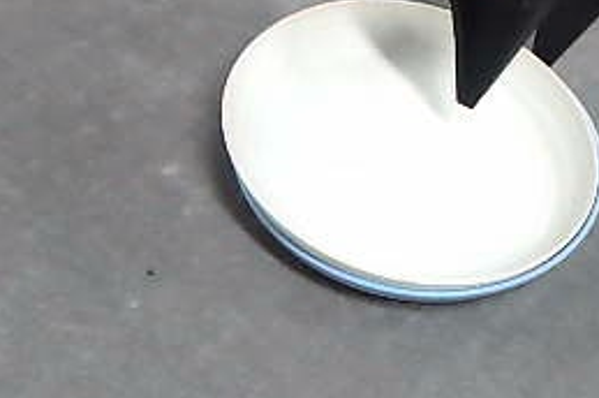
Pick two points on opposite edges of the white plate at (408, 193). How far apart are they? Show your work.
Actual size ~ 20.2 cm
Opposite edges: (237, 65), (578, 241)
Apparent size = sqrt((578 - 237)**2 + (241 - 65)**2) = 384 px
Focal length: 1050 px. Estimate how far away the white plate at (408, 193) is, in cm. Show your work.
Depth = focal length * actual size / apparent size = 1050 * 20.2 / 384 = 55.2 cm
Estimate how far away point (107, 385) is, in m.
0.484
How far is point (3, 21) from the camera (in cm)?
62.7
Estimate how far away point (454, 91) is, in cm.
60.1
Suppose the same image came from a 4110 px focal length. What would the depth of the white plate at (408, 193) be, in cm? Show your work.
Depth = focal length * actual size / apparent size = 4110 * 20.2 / 384 = 216.2 cm
